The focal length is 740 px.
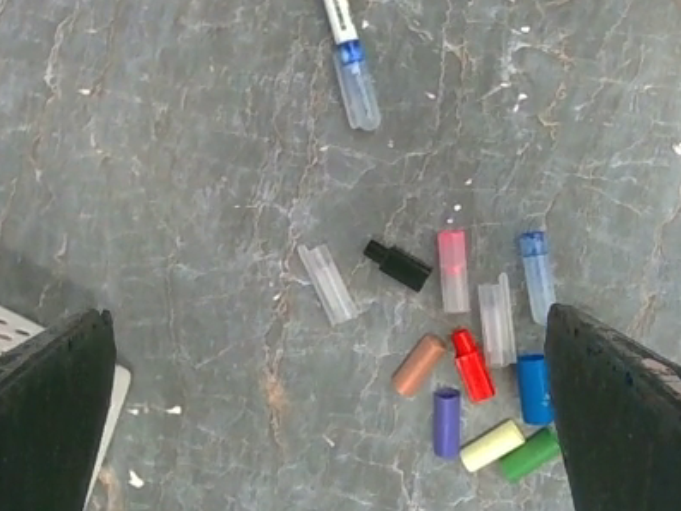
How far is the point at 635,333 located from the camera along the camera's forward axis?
349mm

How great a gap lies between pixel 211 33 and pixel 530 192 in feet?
0.591

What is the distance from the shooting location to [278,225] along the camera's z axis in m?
0.380

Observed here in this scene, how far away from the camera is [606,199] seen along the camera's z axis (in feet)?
1.137

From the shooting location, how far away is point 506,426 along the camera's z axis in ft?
1.183

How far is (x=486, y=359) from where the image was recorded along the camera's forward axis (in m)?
0.359

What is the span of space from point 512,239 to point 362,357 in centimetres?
9.5

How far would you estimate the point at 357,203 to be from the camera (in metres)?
0.371

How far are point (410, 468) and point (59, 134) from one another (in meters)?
0.258

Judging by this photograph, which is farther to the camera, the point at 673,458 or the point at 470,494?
the point at 470,494

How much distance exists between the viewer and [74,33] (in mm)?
393

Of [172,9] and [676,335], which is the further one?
[172,9]

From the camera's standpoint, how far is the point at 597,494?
12.0 centimetres

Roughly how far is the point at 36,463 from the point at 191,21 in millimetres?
310

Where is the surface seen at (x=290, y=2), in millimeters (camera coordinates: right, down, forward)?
(-25, -127, 368)

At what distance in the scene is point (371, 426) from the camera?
0.380 m

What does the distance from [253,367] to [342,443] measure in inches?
2.37

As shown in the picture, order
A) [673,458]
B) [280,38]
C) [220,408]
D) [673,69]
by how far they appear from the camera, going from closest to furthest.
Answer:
[673,458], [673,69], [280,38], [220,408]

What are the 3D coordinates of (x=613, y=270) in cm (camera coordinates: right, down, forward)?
(12.8, 0.7, 34.9)

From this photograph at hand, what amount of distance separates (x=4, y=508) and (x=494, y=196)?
0.951 feet

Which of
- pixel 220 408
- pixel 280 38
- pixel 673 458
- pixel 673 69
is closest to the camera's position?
pixel 673 458

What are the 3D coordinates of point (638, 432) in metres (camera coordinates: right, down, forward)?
(0.041, 0.024, 0.103)

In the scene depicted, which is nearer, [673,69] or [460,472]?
[673,69]
